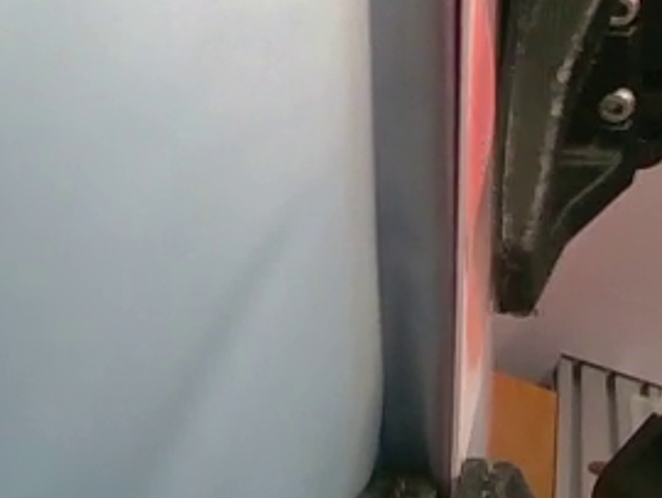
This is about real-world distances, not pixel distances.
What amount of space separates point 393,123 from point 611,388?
0.73m

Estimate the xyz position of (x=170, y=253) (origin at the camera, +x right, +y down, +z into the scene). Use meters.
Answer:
(-0.011, 0.000, 0.069)

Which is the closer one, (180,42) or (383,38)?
(180,42)

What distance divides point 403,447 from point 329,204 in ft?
0.09

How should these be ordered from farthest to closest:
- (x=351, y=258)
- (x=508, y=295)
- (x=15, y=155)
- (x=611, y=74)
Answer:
(x=611, y=74)
(x=508, y=295)
(x=351, y=258)
(x=15, y=155)

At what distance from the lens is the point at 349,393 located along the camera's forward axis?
0.09 metres

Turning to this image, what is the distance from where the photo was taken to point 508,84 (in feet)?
0.47

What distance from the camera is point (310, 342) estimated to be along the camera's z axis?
0.281ft

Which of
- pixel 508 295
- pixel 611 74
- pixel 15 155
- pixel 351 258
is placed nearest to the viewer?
pixel 15 155

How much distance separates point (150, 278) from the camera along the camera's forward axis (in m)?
0.07

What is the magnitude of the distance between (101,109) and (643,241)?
733 mm

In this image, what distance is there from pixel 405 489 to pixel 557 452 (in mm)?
637

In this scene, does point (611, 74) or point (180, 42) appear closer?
point (180, 42)

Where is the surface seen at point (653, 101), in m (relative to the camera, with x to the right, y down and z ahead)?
(0.068, -0.031, 0.195)

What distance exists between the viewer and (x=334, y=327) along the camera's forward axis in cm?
8.9

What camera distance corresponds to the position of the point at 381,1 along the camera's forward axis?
0.09 m

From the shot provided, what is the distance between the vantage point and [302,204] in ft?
0.27

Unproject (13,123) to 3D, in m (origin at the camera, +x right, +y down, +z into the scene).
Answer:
(-0.018, -0.007, 0.057)

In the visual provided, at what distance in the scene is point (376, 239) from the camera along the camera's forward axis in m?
0.10

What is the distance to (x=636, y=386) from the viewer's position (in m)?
0.79

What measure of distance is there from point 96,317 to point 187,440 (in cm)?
1.4
